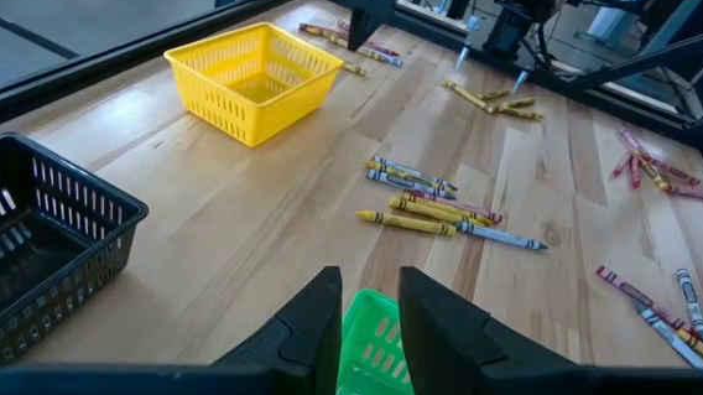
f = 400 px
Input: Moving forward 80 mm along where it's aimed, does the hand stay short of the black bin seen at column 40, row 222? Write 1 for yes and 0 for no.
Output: 1
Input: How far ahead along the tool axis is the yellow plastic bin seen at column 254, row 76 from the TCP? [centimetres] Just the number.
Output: 40.0
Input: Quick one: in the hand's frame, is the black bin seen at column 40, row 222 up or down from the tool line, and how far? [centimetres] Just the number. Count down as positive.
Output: 4.0
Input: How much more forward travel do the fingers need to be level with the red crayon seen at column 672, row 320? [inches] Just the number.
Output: 7.8
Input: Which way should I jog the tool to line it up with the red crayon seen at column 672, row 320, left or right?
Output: right
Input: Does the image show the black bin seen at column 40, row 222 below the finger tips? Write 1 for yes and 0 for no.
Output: 0
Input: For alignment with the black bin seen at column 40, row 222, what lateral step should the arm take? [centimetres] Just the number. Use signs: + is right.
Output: -21.3
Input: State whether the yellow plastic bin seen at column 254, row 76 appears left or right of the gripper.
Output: left
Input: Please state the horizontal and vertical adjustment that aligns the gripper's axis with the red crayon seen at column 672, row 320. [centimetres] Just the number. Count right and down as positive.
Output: 28.1, 14.7
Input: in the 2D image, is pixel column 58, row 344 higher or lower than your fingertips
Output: lower
